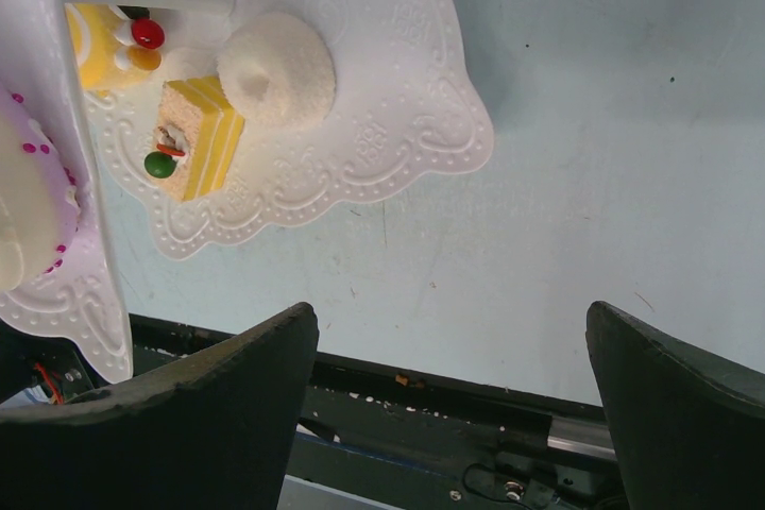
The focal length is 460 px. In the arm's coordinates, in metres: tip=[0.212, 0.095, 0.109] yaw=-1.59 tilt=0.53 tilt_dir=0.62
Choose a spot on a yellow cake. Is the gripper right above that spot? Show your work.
Yellow cake: pixel (198, 116)
Where the gripper would land: (519, 203)
Offset right in the image ≈ -0.159 m
Offset up in the image ≈ 0.045 m
Image right, in the arm's axes = (cos(yaw), sin(yaw)) = (cos(-1.59), sin(-1.59)) = (-0.019, -1.000)
Image up, in the arm's axes = (-sin(yaw), cos(yaw)) = (1.000, -0.019)
Move = offset right × image right + offset up × image up = -0.159 × (-0.019, -1.000) + 0.045 × (1.000, -0.019) = (0.048, 0.158) m
New position = tip + move = (0.212, 0.095) + (0.048, 0.158) = (0.260, 0.253) m
Distance to move = √(0.048² + 0.158²) = 0.165 m
Lined up (within 0.02 m)? 0.165 ≥ 0.02, so no
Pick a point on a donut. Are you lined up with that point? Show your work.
Donut: pixel (276, 69)
Where the gripper would land: (519, 203)
Offset right in the image ≈ -0.110 m
Offset up in the image ≈ 0.067 m
Image right, in the arm's axes = (cos(yaw), sin(yaw)) = (cos(-1.59), sin(-1.59)) = (-0.019, -1.000)
Image up, in the arm's axes = (-sin(yaw), cos(yaw)) = (1.000, -0.019)
Move = offset right × image right + offset up × image up = -0.110 × (-0.019, -1.000) + 0.067 × (1.000, -0.019) = (0.069, 0.109) m
New position = tip + move = (0.212, 0.095) + (0.069, 0.109) = (0.281, 0.204) m
Distance to move = √(0.069² + 0.109²) = 0.129 m
Lined up (within 0.02 m)? 0.129 ≥ 0.02, so no
